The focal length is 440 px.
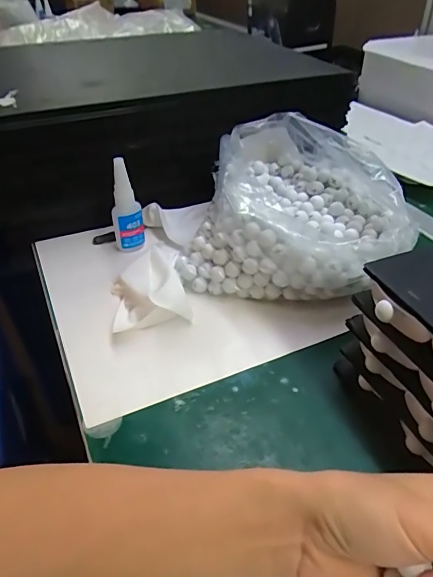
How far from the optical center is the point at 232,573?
0.752ft

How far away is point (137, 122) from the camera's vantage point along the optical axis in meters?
0.523

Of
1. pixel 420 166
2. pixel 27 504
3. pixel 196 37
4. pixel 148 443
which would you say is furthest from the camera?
pixel 196 37

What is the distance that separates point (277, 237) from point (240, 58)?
2.268ft

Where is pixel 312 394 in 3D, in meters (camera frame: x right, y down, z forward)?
(0.080, 0.089, 0.372)

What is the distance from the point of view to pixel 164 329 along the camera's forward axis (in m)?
0.429

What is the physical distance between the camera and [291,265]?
42.4 centimetres

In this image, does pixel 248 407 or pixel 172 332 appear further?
pixel 172 332

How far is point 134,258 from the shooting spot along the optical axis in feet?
1.650

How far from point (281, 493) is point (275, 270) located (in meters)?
0.233

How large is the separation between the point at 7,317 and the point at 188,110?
718 millimetres

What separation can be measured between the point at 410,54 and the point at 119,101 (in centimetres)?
84.4

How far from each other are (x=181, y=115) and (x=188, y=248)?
185mm

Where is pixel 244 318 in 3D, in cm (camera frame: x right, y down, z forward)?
(2.8, 3.0, 44.3)

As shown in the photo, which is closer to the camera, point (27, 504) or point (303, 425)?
point (27, 504)

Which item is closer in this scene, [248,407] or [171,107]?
[248,407]

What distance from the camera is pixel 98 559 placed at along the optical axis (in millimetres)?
235

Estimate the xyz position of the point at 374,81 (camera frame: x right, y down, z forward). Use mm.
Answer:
(336, -441, 944)

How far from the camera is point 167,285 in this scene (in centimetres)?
43.6

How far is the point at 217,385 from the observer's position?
0.379m

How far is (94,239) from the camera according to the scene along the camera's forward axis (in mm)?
549

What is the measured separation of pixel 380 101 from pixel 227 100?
1.793 feet

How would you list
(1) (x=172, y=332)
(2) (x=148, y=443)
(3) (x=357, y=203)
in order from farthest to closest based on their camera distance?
(3) (x=357, y=203) > (1) (x=172, y=332) > (2) (x=148, y=443)
